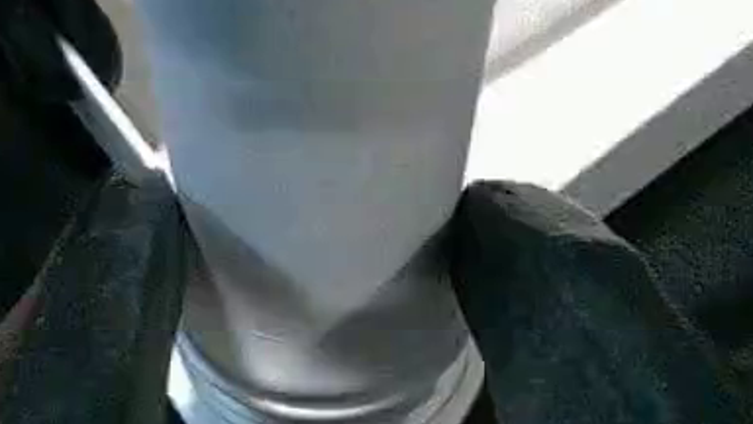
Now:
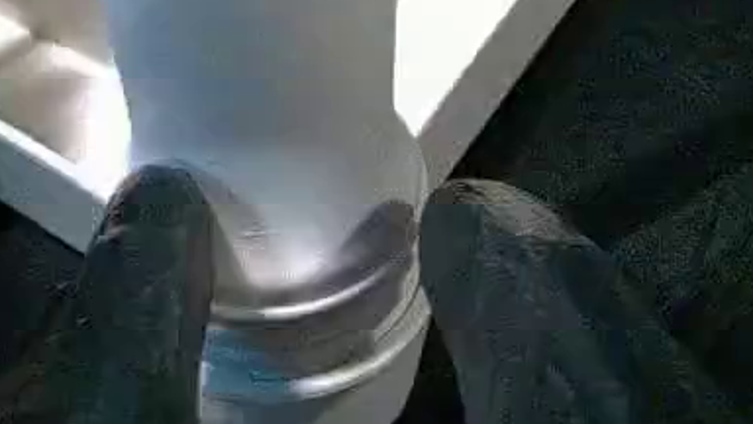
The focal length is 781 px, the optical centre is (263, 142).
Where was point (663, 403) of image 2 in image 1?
on the gripper
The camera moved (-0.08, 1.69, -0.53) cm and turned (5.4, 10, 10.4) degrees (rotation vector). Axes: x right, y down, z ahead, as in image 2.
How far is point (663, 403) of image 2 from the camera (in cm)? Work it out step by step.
Match in image 1: it moves with the camera, so can't triangulate
Depth by eye: about 6.7 cm
